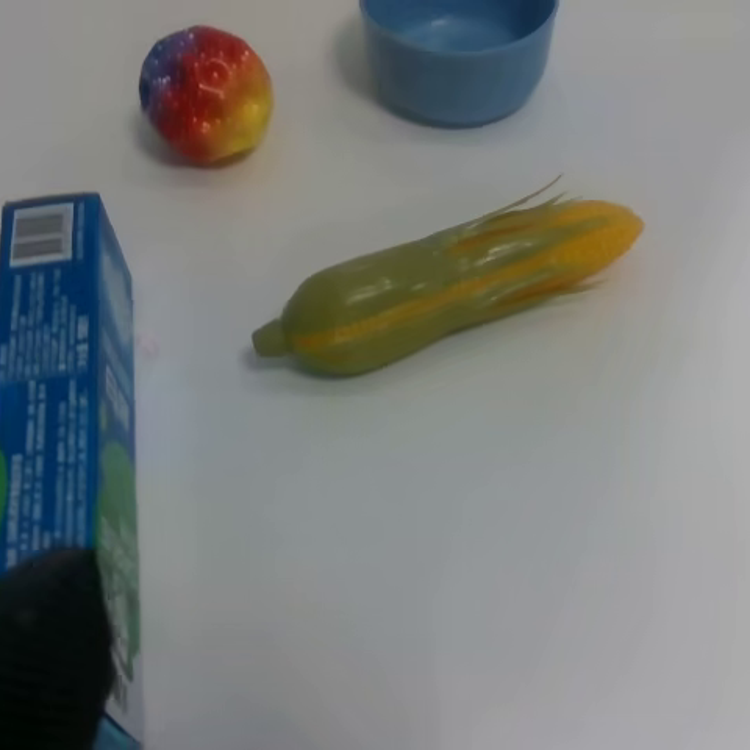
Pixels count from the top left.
Q1. For alignment with the blue box at 61,424, what lateral step should the arm take?
(1) right: 15.8 cm (2) left: 15.8 cm
A1. (2)

Q2. how much further forward from the jaw tips to the blue box at 61,424
(1) 22.1 cm (2) 34.8 cm
A2. (1)

